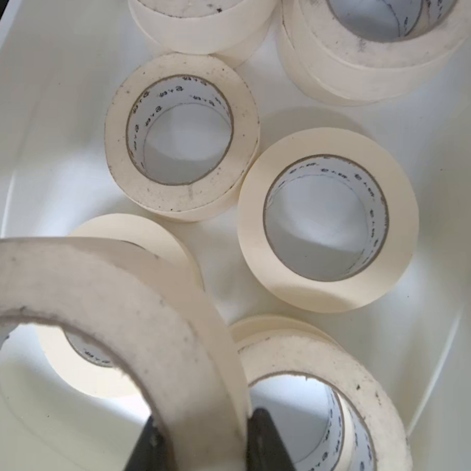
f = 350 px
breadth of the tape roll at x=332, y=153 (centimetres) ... 11.5
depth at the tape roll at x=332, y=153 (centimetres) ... 24.0
